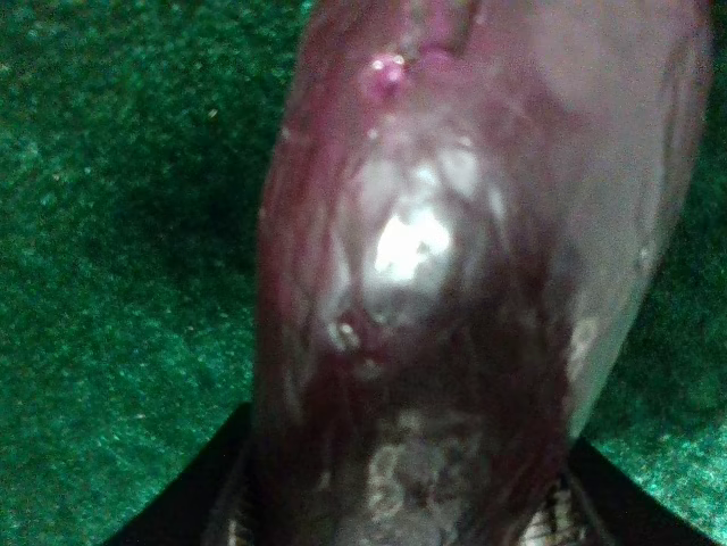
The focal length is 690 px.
Order pixel [471, 284] and pixel [130, 355] by distance to the camera: which is closest?
(1) pixel [130, 355]
(2) pixel [471, 284]
(2)
What's the distance from my viewpoint to pixel [476, 261]?
(1) 6.9 cm
(2) 4.4 cm
(1)
distance from pixel [269, 149] to pixel [476, 261]?
(1) 4.7 cm
(2) 1.4 cm
(3) 2.5 cm
(1)
Taking depth into account, what's the distance between pixel [506, 26] and pixel [471, 284]?
(1) 2.5 cm
(2) 3.9 cm
(1)
Please tell me the depth of pixel [568, 513] as seen from the camera.
(1) 35.5 cm
(2) 8.4 cm
(3) 21.9 cm
(4) 13.6 cm
(2)
Camera distance of pixel [506, 26]?
(1) 18.1 cm
(2) 11.0 cm
(3) 6.6 cm
(3)
